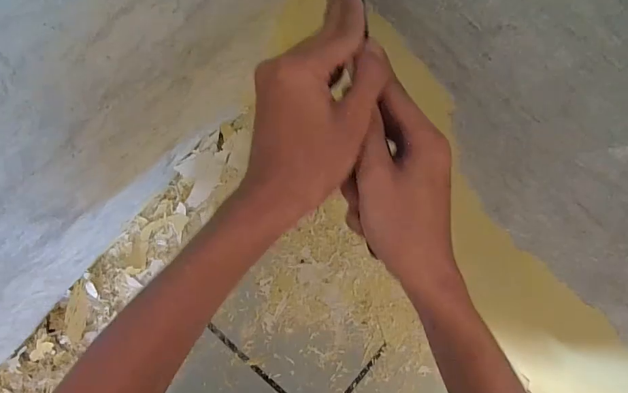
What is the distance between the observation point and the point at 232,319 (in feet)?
1.672

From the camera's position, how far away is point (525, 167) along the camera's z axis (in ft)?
0.939

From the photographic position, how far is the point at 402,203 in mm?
233

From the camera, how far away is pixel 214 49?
11.61 inches

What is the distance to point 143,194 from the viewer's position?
0.454m

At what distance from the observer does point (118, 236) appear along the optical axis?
490 millimetres

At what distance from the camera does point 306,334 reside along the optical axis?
52.7cm
